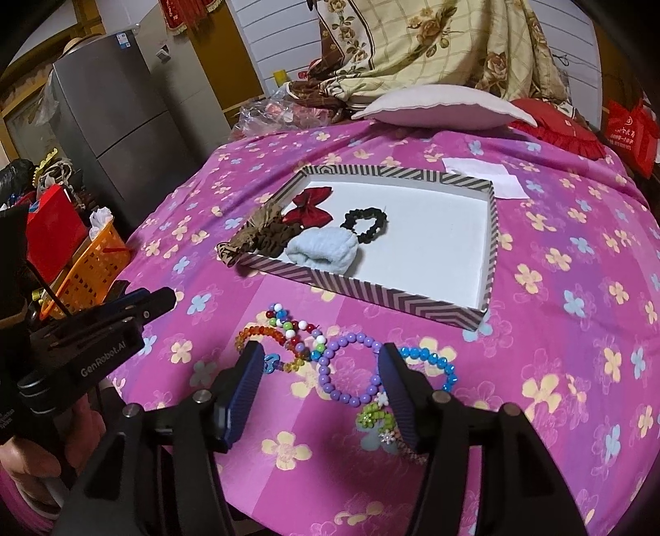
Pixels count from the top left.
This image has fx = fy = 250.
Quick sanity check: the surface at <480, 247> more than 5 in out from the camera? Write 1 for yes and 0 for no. 1
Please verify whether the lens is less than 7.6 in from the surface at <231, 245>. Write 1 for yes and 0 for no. 0
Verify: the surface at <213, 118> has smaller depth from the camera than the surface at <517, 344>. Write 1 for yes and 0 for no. 0
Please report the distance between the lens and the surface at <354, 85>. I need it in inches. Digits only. 27.4
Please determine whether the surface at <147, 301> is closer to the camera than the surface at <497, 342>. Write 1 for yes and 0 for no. 1
